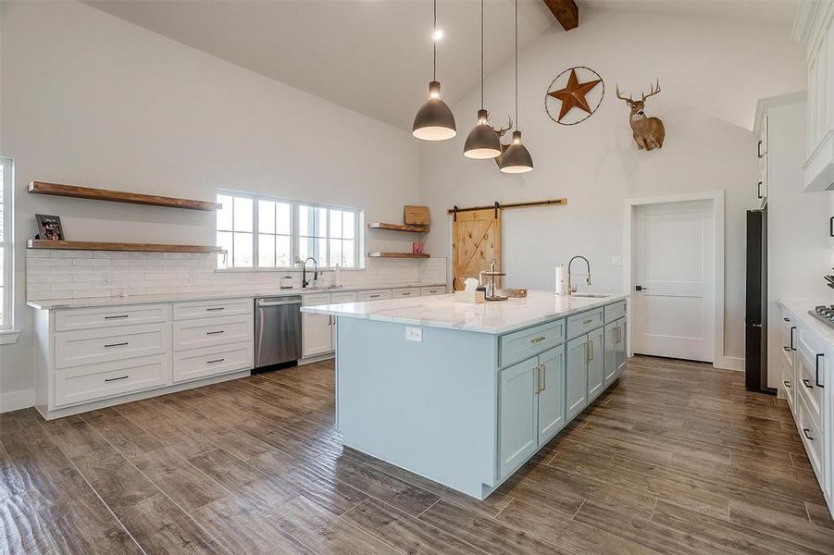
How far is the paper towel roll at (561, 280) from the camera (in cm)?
401.6
